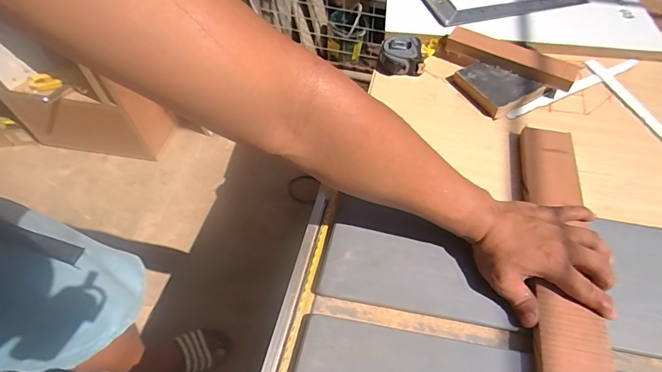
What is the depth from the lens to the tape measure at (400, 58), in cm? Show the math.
Edge pixels: (377, 59), (424, 59)
True size across the view ≈ 7.5 cm
Size in the image = 424 - 377 = 47 px
Focal length ≈ 390 px
Distance from the camera = focal length * true size / size in the image = 390 * 7.5 / 47 = 62.2 cm
